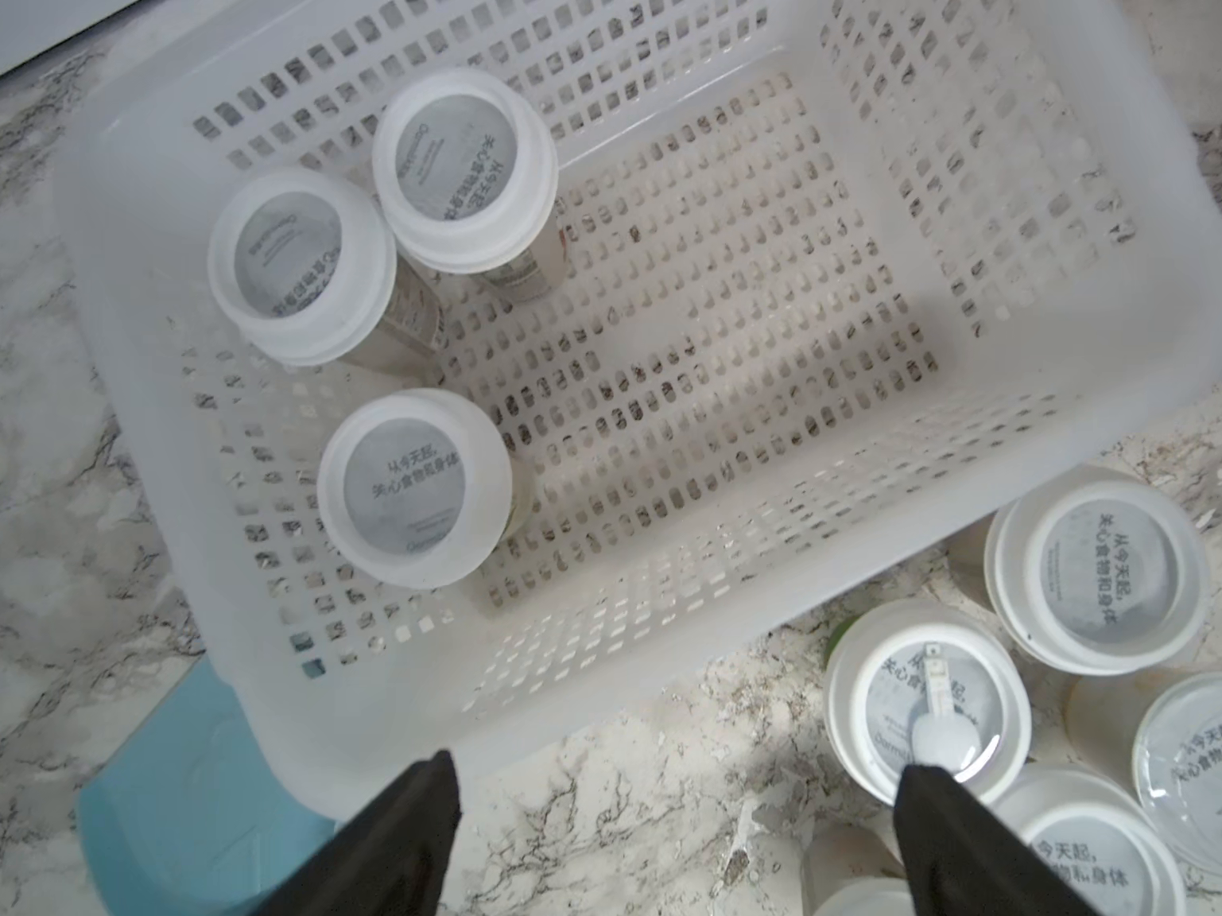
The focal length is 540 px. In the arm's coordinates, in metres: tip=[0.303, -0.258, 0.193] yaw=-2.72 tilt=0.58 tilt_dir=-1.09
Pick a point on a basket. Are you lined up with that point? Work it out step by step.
Basket: pixel (1189, 271)
Going straight down, the gripper lands at: (682, 683)
Gap right in the picture ≈ 0.156 m
Gap up in the picture ≈ 0.118 m
Picture right, in the arm's axes = (cos(yaw), sin(yaw)) = (cos(-2.72), sin(-2.72)) = (-0.912, -0.409)
Picture up, in the arm's axes = (-sin(yaw), cos(yaw)) = (0.409, -0.912)
Move = gap right × picture right + gap up × picture up = 0.156 × (-0.912, -0.409) + 0.118 × (0.409, -0.912) = (-0.094, -0.171) m
Target = tip + move = (0.303, -0.258) + (-0.094, -0.171) = (0.209, -0.429) m
Length of the move = √((-0.094)² + (-0.171)²) = 0.195 m
Lined up (within 0.02 m)? 0.195 ≥ 0.02, so no
